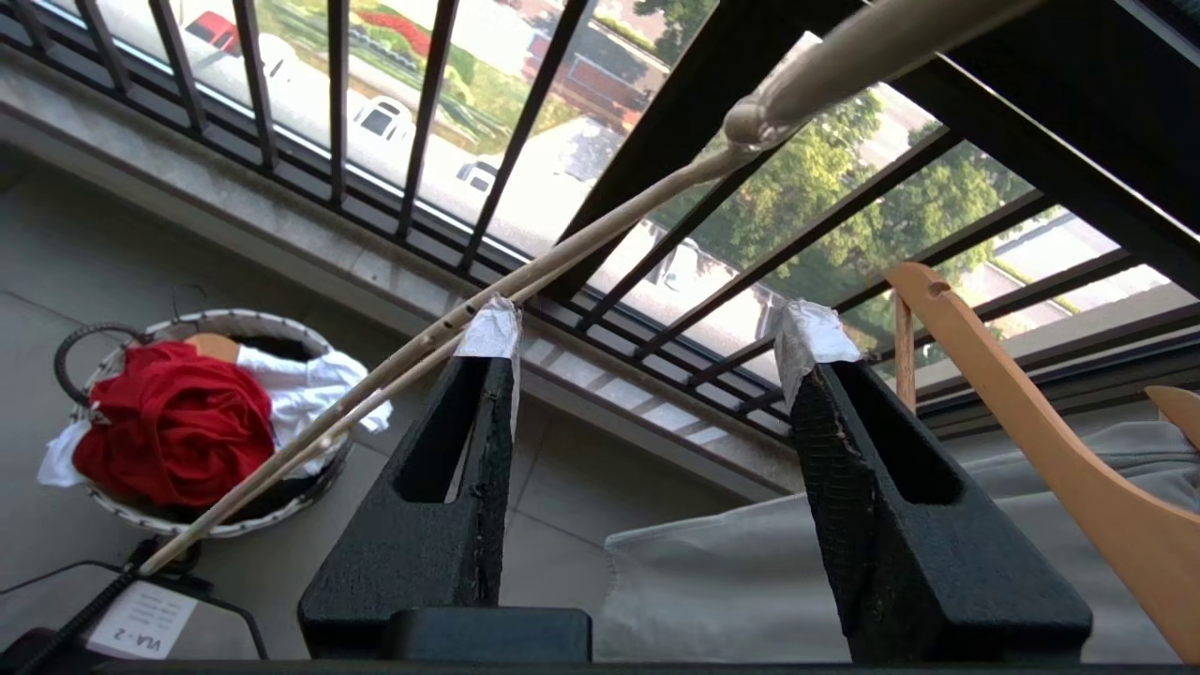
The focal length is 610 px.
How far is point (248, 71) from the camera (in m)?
0.896
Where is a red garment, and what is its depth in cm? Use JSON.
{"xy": [185, 442], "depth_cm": 85.4}
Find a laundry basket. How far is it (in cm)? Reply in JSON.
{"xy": [264, 331], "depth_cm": 101.9}
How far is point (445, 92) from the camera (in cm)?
84.5
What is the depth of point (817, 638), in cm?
54.6
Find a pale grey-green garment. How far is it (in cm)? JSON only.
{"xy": [718, 592], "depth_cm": 73.2}
